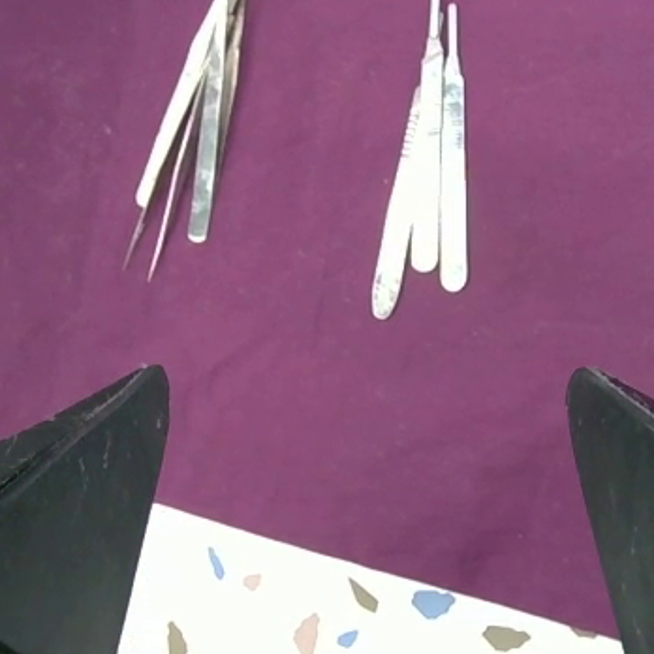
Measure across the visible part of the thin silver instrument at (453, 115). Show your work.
True size ≈ 12.6 cm
Edges: (453, 4), (453, 292)
Size in the image = 292 - 4 = 288 px
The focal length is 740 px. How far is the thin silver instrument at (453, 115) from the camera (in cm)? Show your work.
Distance from the camera = focal length · true size / size in the image = 740 · 12.6 / 288 = 32.4 cm
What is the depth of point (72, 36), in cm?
38.3
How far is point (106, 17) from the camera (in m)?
0.377
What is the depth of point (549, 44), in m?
0.309
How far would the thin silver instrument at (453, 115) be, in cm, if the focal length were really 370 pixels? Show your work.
Distance from the camera = focal length · true size / size in the image = 370 · 12.6 / 288 = 16.2 cm
